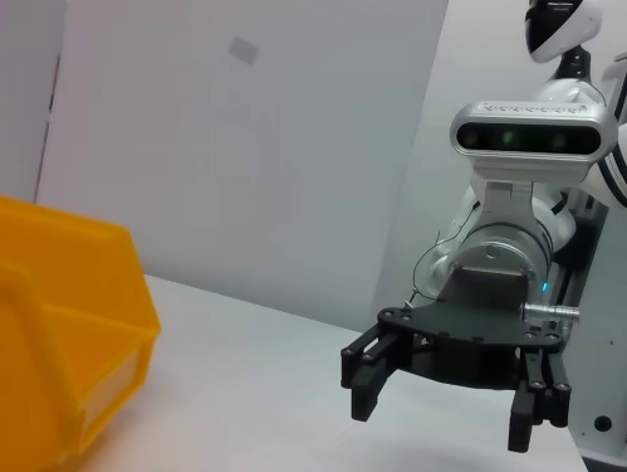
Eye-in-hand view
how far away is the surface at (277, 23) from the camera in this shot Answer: roughly 820 millimeters
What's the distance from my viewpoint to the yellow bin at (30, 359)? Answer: roughly 369 millimeters
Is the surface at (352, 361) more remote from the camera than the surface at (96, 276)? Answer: no
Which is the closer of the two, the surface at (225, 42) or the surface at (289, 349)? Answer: the surface at (289, 349)
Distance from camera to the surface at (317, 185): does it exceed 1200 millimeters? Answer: no
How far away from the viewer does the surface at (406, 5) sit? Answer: roughly 809 millimeters
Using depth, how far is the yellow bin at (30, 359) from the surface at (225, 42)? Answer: roughly 531 millimeters
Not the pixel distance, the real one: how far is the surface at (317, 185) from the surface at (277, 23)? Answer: roughly 177 millimeters
